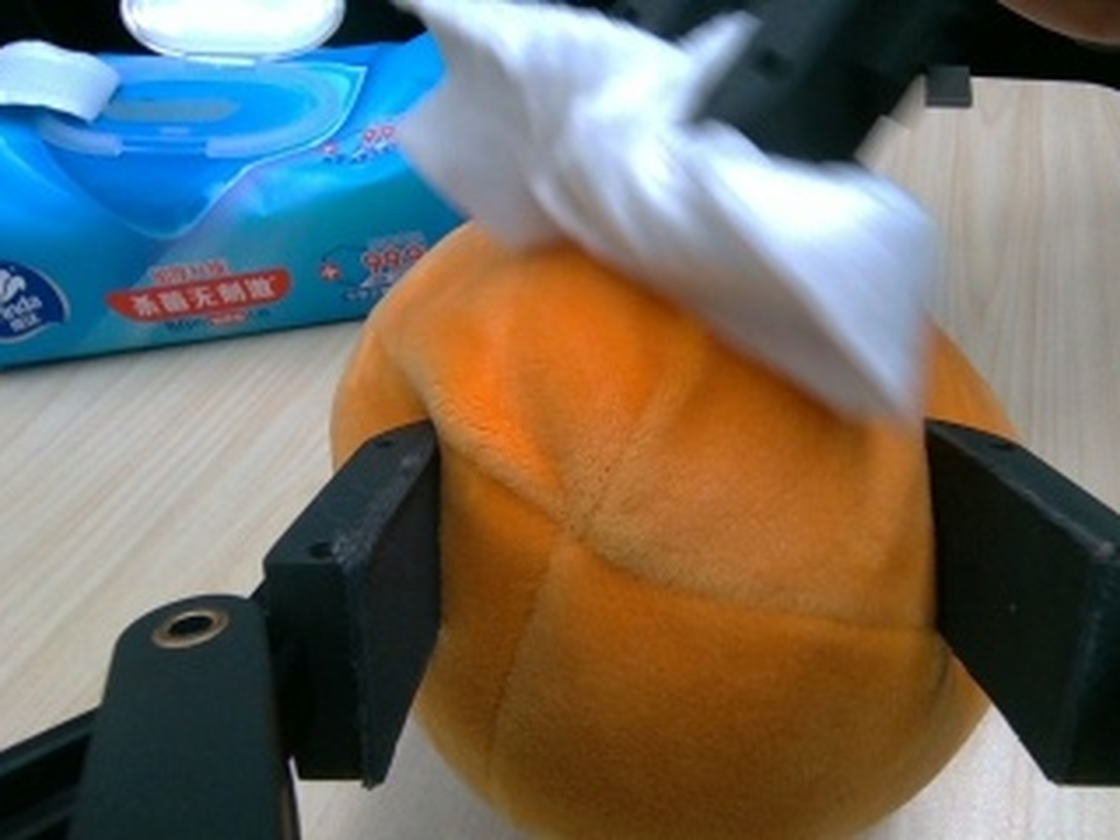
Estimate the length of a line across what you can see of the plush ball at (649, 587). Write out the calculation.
Physical span ≈ 8.9 cm
Edges: (334, 424), (955, 747)
Span in the image = sqrt((955 - 334)^2 + (747 - 424)^2) = 700 px
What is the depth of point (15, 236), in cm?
24.0
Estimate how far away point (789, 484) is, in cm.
7.7
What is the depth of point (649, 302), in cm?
7.8
